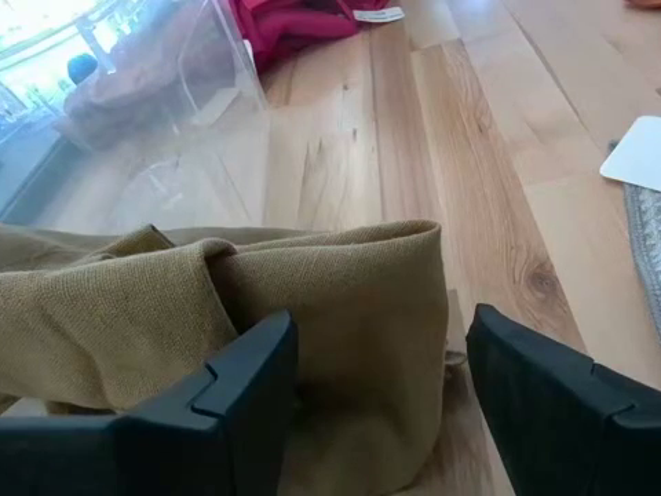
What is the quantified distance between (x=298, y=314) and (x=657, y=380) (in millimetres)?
133

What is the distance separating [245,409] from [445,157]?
0.230 m

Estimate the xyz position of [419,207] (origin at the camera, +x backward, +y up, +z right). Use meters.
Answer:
(-0.247, 0.022, 0.049)

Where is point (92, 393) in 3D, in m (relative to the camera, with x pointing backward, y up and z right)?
(-0.144, -0.047, -0.076)

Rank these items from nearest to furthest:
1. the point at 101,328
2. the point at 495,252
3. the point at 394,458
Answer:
the point at 101,328, the point at 394,458, the point at 495,252

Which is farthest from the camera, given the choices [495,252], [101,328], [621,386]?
[495,252]

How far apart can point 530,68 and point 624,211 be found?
136mm

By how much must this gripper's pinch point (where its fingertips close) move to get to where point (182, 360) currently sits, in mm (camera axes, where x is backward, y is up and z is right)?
(-17, -12, -54)

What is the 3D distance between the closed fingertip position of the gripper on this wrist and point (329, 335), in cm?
2.5

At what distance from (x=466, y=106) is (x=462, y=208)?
0.298 feet

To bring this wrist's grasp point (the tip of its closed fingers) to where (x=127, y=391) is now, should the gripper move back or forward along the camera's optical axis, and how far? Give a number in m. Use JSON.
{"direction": "forward", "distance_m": 0.029}

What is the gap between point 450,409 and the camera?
0.173 metres

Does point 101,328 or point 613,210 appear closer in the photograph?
point 101,328

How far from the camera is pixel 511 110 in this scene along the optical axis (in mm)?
272

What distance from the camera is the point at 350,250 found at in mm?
120

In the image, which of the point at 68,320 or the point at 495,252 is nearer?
the point at 68,320

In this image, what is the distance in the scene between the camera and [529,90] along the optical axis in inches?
10.92

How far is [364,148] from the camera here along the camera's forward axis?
0.299 meters

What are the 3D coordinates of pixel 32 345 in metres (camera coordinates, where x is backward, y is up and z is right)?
(-0.131, -0.028, -0.087)

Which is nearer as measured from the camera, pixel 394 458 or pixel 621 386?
pixel 621 386

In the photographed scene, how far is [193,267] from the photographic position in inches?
4.44

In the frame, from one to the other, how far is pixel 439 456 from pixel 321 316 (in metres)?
0.083

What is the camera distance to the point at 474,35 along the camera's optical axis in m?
0.341

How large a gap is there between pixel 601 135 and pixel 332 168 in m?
0.156

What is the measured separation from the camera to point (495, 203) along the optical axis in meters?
0.231

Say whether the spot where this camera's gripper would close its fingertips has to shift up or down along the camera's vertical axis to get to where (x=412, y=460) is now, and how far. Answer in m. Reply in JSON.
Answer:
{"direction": "down", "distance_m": 0.057}

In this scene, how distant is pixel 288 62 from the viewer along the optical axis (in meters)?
0.430
